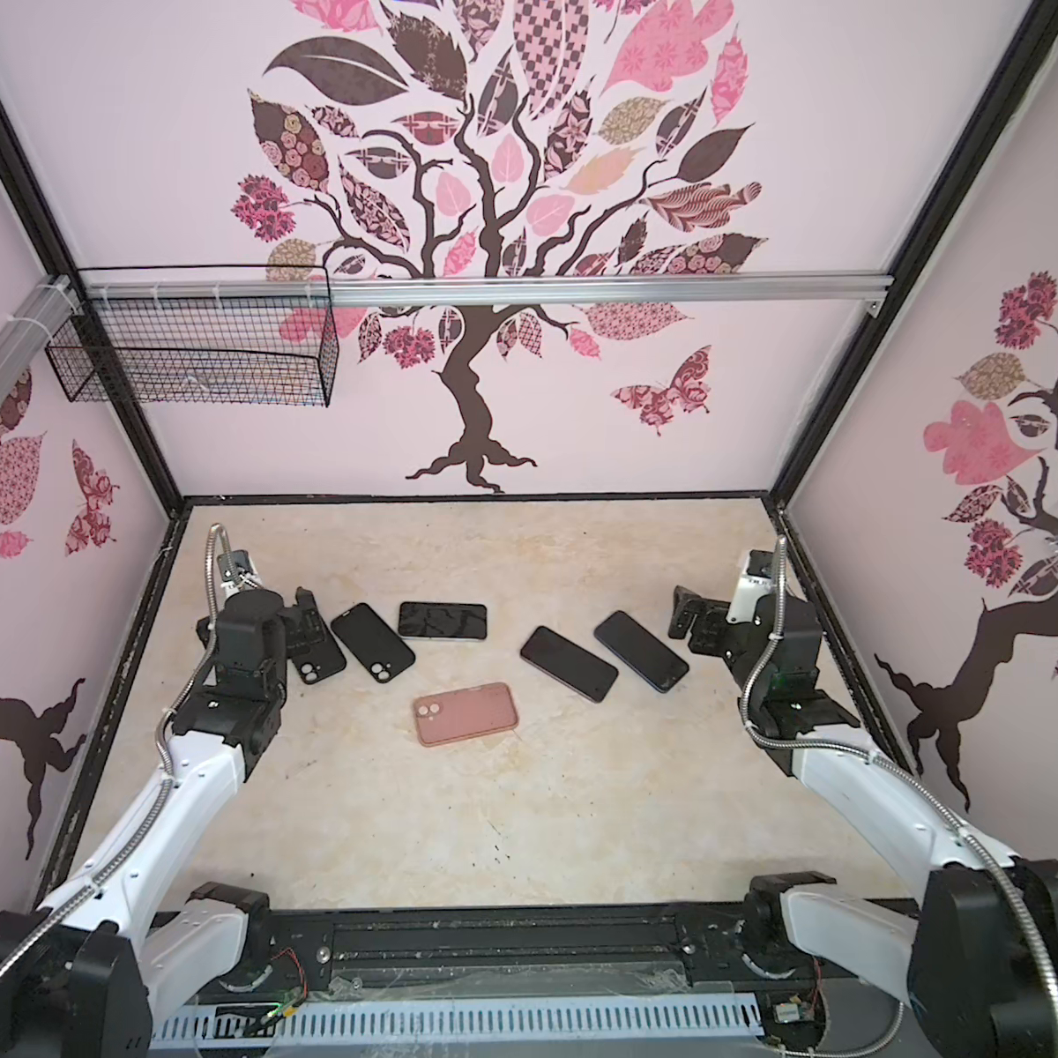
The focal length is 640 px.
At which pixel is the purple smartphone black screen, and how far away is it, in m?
(583, 671), 0.997 m
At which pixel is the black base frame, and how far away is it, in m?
(553, 956), 0.761 m
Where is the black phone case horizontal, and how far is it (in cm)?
(475, 621), 106.0 cm
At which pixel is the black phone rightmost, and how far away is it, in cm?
(619, 632), 103.6 cm
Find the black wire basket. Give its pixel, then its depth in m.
(108, 348), 0.975 m
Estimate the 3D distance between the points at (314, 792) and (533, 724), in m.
0.327
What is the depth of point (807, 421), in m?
1.158
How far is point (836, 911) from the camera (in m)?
0.584
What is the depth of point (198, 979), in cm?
58.1
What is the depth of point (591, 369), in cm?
108.3
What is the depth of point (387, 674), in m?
0.995
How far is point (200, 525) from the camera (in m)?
1.205
